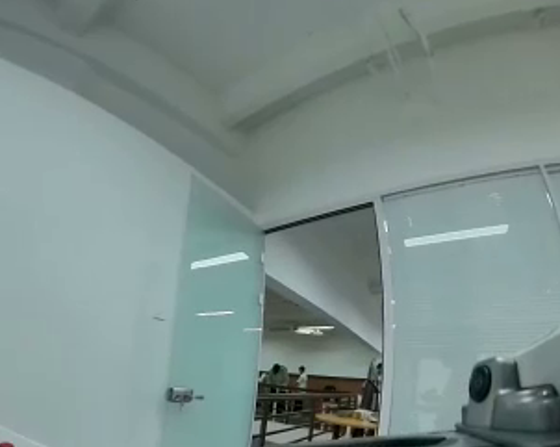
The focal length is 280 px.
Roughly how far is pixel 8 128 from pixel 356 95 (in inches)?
100.30

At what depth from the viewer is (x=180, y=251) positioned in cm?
163.5

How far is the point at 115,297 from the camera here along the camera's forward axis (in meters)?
1.145

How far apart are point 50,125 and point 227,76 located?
1.768m

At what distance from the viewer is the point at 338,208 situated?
2229mm

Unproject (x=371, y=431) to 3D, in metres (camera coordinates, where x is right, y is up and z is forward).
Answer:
(1.190, -2.111, 2.656)

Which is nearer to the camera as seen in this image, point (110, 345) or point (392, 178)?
point (110, 345)

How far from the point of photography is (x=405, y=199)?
6.687 ft

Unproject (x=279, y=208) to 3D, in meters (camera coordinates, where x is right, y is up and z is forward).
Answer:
(-0.007, 0.122, 2.465)

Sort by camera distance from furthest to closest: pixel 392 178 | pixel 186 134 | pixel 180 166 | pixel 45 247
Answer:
pixel 186 134 > pixel 392 178 > pixel 180 166 > pixel 45 247

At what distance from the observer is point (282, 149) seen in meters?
2.736

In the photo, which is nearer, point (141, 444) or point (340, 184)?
point (141, 444)

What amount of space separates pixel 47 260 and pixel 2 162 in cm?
48.5

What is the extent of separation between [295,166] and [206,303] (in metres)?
1.482

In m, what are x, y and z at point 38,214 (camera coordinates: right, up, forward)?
(-0.984, 0.117, 0.922)

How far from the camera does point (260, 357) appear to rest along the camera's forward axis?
192.6 cm

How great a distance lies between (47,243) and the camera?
91.9 centimetres

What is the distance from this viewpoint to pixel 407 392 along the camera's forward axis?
1465mm

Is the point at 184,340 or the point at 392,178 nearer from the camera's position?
the point at 184,340

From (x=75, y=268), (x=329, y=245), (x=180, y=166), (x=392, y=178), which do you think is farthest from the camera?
(x=329, y=245)

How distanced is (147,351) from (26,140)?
3.989 feet

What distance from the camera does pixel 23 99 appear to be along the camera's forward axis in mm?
1002

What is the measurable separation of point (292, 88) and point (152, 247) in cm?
179.3
